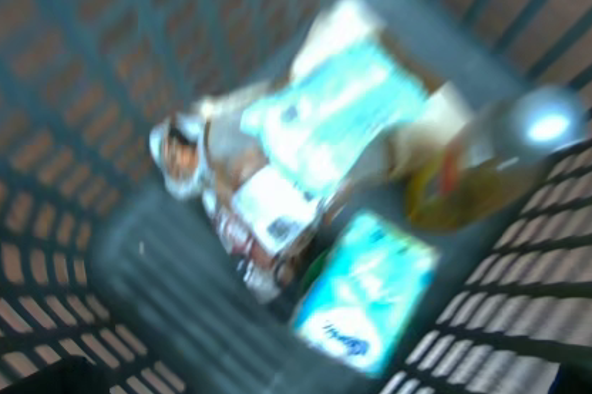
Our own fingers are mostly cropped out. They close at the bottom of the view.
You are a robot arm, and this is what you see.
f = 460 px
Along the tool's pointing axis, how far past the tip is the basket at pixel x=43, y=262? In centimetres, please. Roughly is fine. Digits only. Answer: 16
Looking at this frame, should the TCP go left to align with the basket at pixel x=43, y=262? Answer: yep
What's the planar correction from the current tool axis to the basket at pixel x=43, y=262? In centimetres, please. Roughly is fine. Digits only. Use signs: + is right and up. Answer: [-16, -7]
